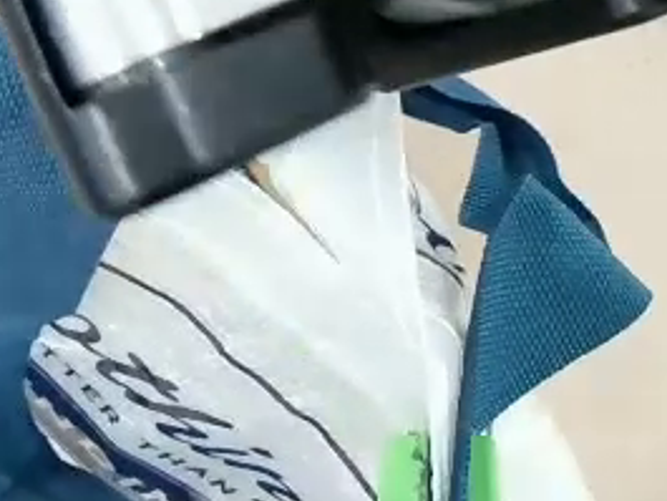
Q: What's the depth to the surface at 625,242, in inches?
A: I'd estimate 18.7 inches.
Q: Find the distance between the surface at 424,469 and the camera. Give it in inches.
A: About 5.1 inches from the camera.
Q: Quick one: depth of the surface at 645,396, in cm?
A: 47.3 centimeters from the camera.
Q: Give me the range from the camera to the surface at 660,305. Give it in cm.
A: Roughly 47.8 centimeters.
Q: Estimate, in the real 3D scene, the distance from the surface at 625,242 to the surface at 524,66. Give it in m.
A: They're about 0.110 meters apart.
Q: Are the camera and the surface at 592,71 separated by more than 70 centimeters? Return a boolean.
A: false
